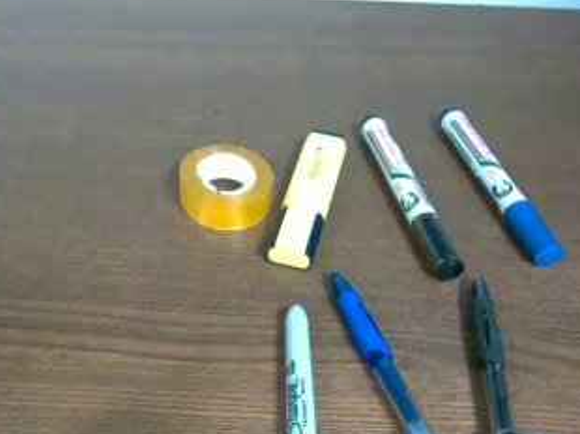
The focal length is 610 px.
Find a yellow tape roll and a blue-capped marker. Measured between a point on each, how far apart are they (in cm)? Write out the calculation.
Yellow tape roll: pixel (227, 180), depth ≈ 36.3 cm
Blue-capped marker: pixel (522, 217), depth ≈ 33.4 cm
Difference in the image plane ≈ 16.4 cm
Depth difference = 36.3 - 33.4 = 2.9 cm
Straight-line distance = √(difference in the image plane² + depth difference²) = √(16.4² + 2.9²) = 16.7 cm
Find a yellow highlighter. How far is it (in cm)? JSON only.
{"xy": [319, 165], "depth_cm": 36.1}
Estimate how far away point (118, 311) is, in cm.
29.5
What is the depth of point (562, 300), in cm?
30.8
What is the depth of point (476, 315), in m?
0.288
